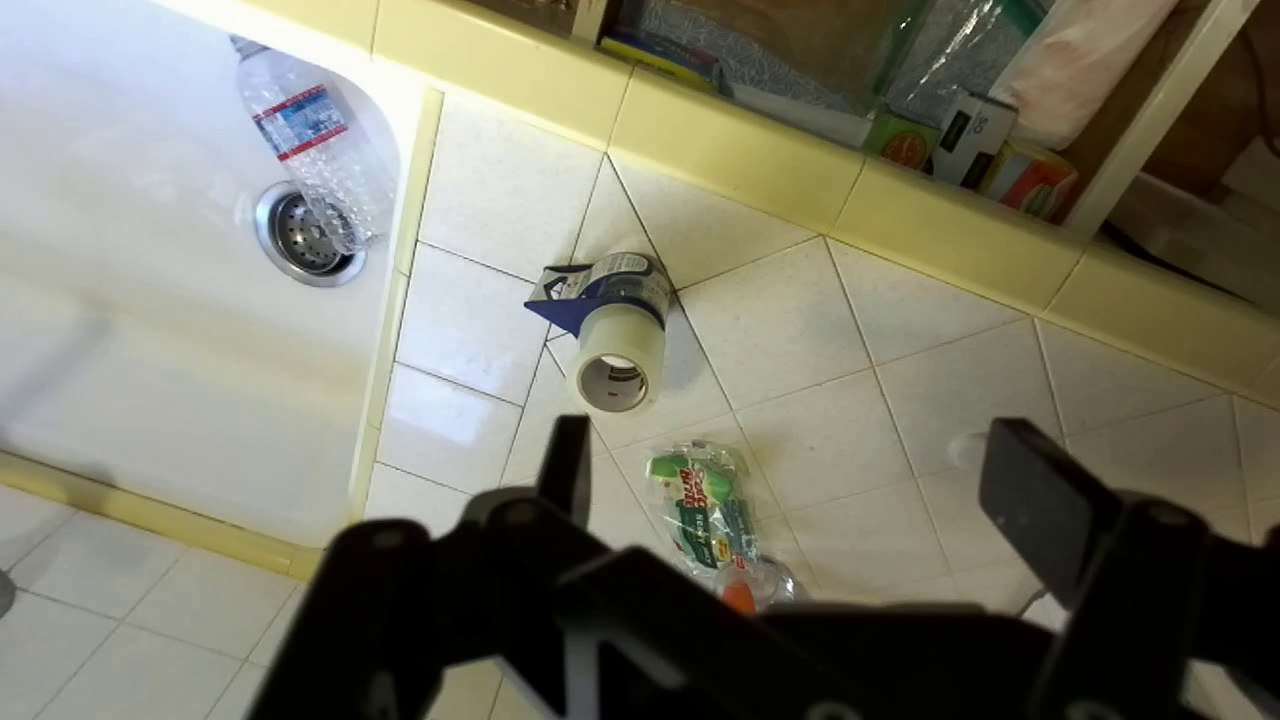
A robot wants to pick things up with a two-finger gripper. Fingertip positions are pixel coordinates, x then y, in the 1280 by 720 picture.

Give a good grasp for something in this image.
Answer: [[563, 338], [676, 383]]

